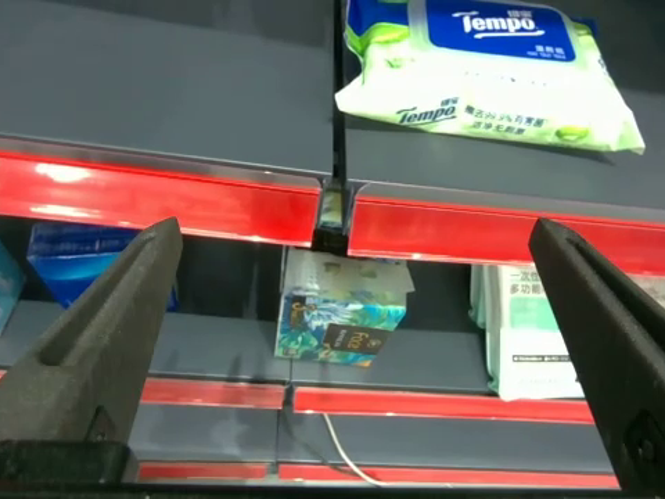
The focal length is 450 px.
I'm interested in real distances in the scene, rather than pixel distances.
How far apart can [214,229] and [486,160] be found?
0.181m

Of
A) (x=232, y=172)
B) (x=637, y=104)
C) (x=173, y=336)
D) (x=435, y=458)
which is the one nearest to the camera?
(x=232, y=172)

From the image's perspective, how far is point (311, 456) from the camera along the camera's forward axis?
0.864m

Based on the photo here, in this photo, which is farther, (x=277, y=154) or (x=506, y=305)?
(x=506, y=305)

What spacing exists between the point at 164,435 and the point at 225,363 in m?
0.362

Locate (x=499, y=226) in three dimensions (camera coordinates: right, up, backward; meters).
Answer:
(0.107, 0.015, -0.298)

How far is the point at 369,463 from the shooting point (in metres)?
0.884

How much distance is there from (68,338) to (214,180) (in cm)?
19.4

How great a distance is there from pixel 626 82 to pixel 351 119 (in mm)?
245

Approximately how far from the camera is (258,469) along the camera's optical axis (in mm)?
860

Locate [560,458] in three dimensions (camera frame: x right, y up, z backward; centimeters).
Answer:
(46.6, -42.8, -94.6)

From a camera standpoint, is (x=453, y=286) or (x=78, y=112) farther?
(x=453, y=286)

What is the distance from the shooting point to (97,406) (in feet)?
0.254

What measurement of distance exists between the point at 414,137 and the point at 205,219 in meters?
0.145

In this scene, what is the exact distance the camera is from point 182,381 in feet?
1.869

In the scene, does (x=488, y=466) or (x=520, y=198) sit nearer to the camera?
(x=520, y=198)

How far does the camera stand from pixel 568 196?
295mm

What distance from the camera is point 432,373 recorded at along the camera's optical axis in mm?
630

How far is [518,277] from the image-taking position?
24.24 inches

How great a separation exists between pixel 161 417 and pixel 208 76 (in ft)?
2.413

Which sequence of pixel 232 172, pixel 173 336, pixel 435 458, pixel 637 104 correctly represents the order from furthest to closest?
pixel 435 458 > pixel 173 336 > pixel 637 104 > pixel 232 172

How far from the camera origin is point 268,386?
0.586m

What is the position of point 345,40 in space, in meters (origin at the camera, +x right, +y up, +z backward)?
(0.009, 0.148, -0.323)
